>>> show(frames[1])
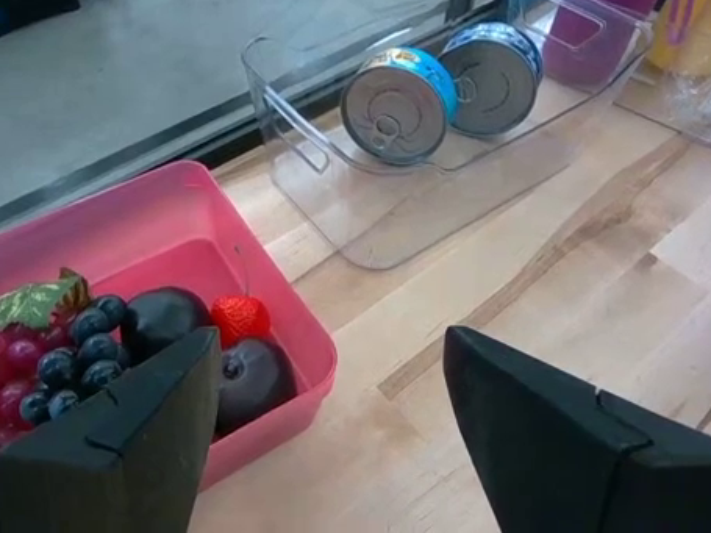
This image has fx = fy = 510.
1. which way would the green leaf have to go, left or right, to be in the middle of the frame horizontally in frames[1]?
right
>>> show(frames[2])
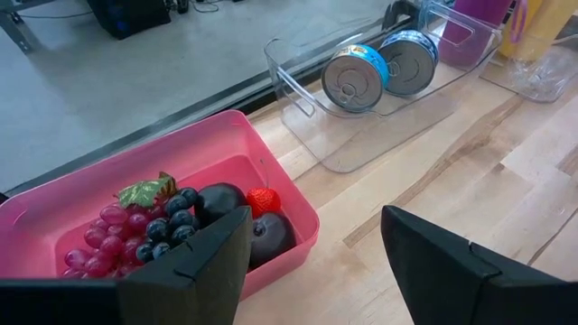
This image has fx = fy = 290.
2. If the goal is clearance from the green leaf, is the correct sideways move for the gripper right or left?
right
